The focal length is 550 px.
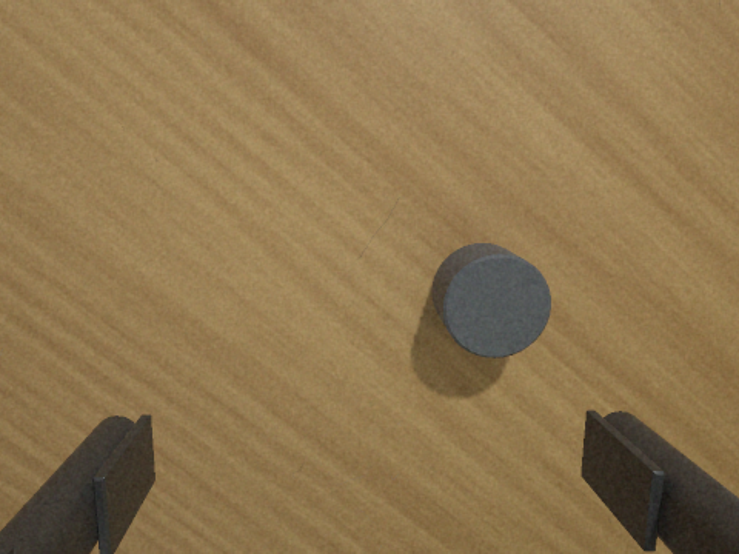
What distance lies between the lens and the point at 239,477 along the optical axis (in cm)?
26.0

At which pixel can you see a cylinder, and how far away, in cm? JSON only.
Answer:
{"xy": [491, 300], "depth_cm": 21.6}

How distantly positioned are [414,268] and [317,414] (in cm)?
8.1

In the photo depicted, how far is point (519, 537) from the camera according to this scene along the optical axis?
274 millimetres

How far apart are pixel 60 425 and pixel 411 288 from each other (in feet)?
0.573

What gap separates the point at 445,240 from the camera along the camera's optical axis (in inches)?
9.46

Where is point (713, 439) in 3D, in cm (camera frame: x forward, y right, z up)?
(26.7, 15.9, -7.5)

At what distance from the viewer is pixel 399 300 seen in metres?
0.245

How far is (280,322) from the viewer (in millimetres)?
245

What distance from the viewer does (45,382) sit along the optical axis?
0.806 feet

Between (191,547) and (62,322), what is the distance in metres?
0.126

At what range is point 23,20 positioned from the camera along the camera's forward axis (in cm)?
21.3

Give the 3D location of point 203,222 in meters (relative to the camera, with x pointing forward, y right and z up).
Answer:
(0.233, -0.071, 0.023)

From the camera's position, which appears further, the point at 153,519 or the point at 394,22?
the point at 153,519

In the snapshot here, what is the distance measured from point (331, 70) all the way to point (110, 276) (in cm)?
12.9

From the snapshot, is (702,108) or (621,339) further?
(621,339)

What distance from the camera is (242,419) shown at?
0.833 feet
